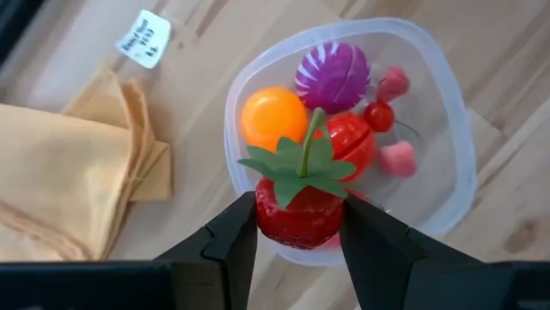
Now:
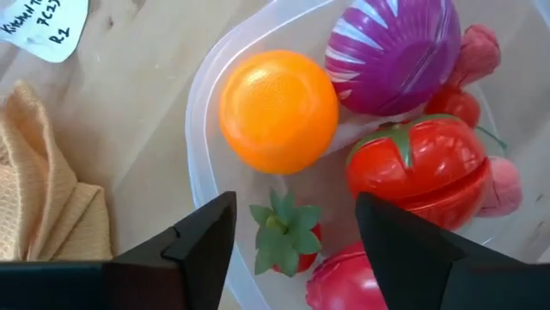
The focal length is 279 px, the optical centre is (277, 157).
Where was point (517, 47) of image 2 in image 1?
[431, 76]
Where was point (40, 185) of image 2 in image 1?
[139, 138]
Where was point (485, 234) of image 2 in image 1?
[403, 193]
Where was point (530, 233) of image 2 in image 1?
[432, 195]
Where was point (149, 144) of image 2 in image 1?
[199, 120]
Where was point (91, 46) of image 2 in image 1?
[170, 58]
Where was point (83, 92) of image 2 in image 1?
[163, 86]
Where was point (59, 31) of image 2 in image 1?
[151, 48]
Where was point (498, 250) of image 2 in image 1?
[411, 204]
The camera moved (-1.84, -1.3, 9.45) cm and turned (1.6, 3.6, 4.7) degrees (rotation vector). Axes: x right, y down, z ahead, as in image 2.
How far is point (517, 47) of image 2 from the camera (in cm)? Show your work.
Match in image 1: (431, 76)
Lens distortion: small
Corrected for the turn = (431, 76) rotated by (-1.6, -3.6, -4.7) degrees = (401, 76)
Disparity in x = 401 - 517 = -116 px
Pixels from centre = 401 - 277 = 124 px
Depth = (focal length * move right - pixels from centre * move ahead) / disparity = (279 * (-1.84) - 124 * 9.45) / (-116) = (-513.36 - 1171.8) / (-116) = -1685.16 / (-116) = 14.5 cm
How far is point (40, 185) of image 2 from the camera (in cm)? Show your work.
Match in image 1: (139, 138)
Lens distortion: small
Corrected for the turn = (139, 138) rotated by (-1.6, -3.6, -4.7) degrees = (116, 158)
Disparity in x = 116 - 40 = 76 px
Pixels from centre = 116 - 277 = -161 px
Depth = (focal length * move right - pixels from centre * move ahead) / disparity = (279 * (-1.84) - (-161) * 9.45) / 76 = (-513.36 - (-1521.45)) / 76 = 1008.09 / 76 = 13.3 cm
